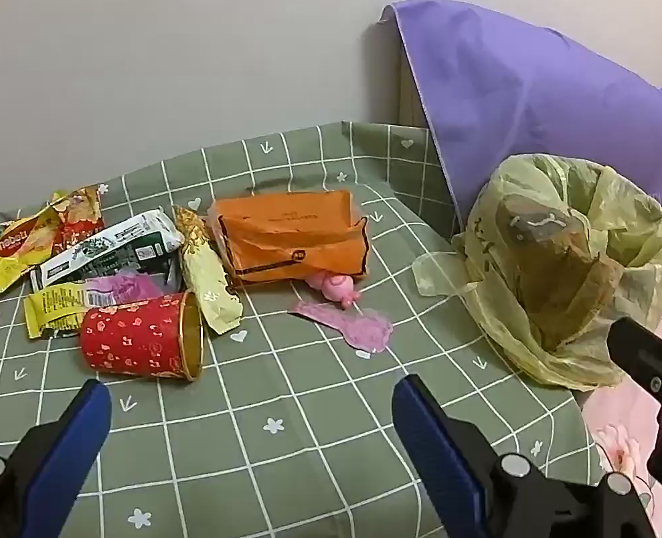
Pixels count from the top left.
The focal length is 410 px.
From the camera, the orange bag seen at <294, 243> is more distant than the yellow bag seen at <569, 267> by 8 centimetres.
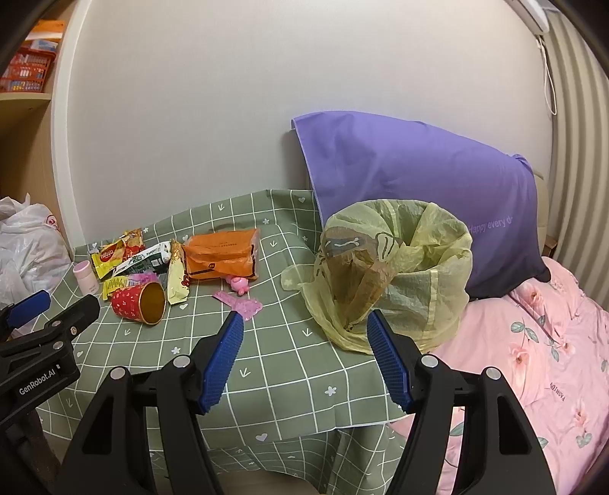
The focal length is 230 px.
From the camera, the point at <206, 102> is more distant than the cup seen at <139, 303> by 12 centimetres.
